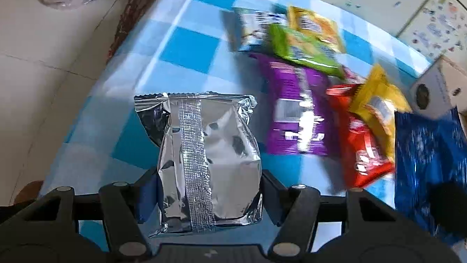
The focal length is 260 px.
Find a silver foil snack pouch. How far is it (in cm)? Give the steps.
Position in the image: (209, 162)
Opposite edges: (157, 164), (260, 156)
Apparent size = √((260 − 157)² + (164 − 156)²) = 103 px
Real size ≈ 5.0 cm
Distance from the camera = focal length × real size / apparent size = 260 × 5.0 / 103 = 12.6 cm
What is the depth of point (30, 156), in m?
0.454
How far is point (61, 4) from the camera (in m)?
0.642
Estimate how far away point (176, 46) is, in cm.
27.6
